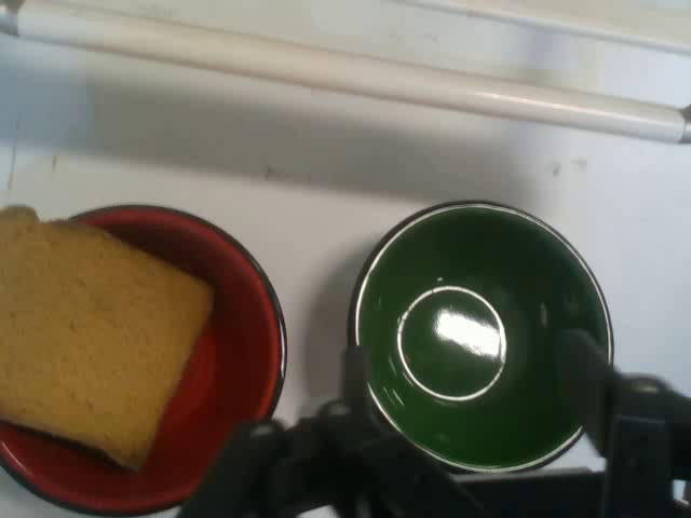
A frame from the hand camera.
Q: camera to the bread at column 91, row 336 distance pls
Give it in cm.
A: Roughly 31.9 centimetres from the viewpoint.
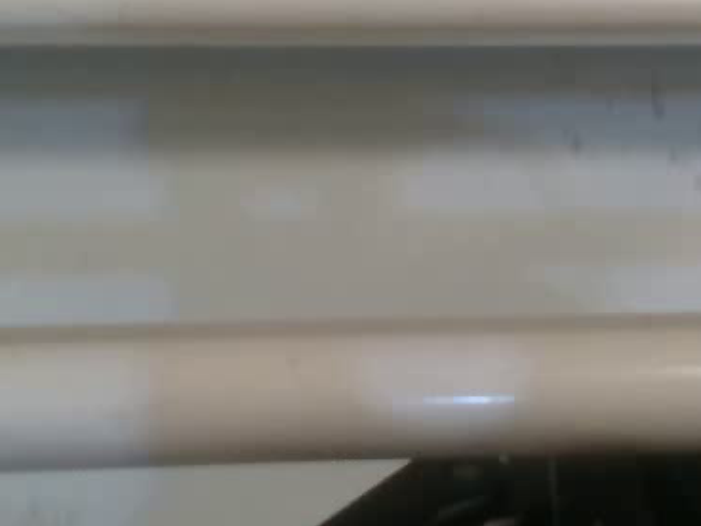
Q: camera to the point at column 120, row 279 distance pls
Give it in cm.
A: Roughly 35.0 centimetres from the viewpoint.
